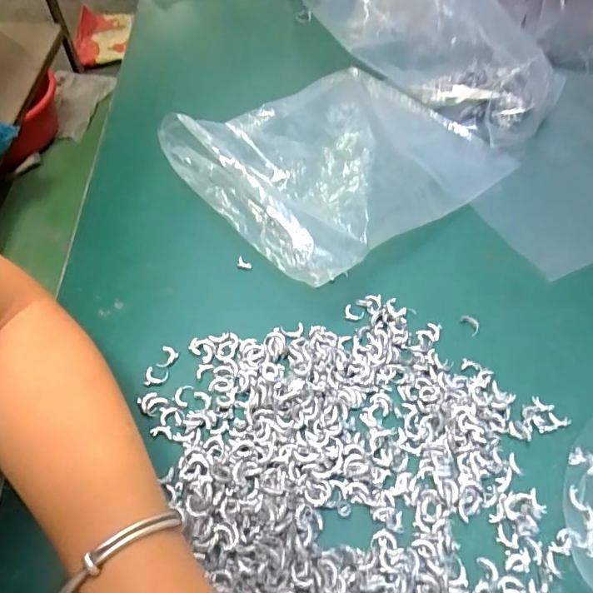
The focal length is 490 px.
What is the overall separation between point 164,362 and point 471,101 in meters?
0.393

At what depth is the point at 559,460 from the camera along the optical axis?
0.992 ft

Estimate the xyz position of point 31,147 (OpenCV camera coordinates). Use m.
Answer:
(-0.886, -0.499, 1.633)

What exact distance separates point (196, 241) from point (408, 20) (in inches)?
15.04

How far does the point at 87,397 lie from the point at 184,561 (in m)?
0.093

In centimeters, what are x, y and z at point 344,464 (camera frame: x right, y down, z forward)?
(2.9, 10.1, 29.5)

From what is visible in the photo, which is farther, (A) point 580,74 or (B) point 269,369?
(A) point 580,74

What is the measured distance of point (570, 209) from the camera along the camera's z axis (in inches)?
17.82

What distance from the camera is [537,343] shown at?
0.356 meters

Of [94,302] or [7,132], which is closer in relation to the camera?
[94,302]

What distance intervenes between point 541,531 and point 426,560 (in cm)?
7.0

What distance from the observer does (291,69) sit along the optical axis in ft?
2.257

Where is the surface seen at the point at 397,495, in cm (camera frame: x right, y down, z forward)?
(5.9, 11.6, 28.7)

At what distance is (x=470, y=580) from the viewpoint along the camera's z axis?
261mm

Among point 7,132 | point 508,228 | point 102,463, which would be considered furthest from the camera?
point 7,132

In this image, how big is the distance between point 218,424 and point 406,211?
0.735 ft

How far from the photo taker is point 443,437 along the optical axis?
0.306 meters

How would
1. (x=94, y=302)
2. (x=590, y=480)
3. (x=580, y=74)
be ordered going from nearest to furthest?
(x=590, y=480) < (x=94, y=302) < (x=580, y=74)

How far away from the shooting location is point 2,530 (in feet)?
0.899

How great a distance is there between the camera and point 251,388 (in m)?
0.323

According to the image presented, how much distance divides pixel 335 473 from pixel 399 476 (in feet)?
0.126

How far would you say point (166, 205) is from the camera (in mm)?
419
